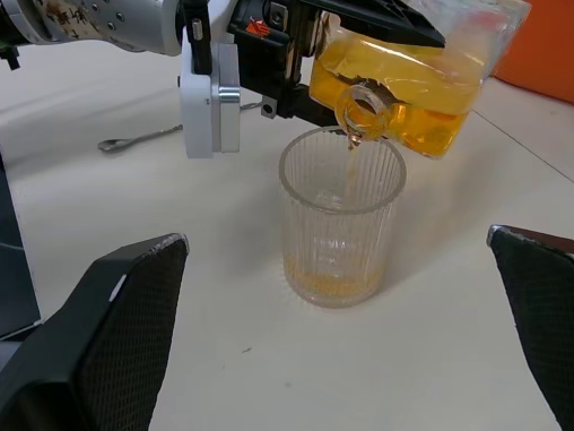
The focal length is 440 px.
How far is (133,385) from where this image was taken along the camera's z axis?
72mm

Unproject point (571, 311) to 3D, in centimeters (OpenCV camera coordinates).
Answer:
(4.8, 1.6, 7.3)

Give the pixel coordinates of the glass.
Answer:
(340, 216)

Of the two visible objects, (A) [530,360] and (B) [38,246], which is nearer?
(A) [530,360]

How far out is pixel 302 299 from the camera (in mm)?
288

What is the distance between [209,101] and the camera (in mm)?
193

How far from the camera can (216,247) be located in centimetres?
31.4

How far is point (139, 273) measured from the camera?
75mm

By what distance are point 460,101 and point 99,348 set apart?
8.17 inches

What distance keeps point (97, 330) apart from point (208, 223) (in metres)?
0.27

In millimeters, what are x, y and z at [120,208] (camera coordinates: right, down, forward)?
(-126, -5, 337)

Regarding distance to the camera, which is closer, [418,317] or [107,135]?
[418,317]

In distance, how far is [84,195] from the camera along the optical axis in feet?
1.13

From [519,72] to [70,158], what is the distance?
41.7 centimetres

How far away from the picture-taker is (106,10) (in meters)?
0.24

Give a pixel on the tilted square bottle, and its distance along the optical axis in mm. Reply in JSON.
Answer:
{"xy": [423, 74], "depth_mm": 217}

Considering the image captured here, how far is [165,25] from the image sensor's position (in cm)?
23.8

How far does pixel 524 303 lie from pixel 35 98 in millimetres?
464
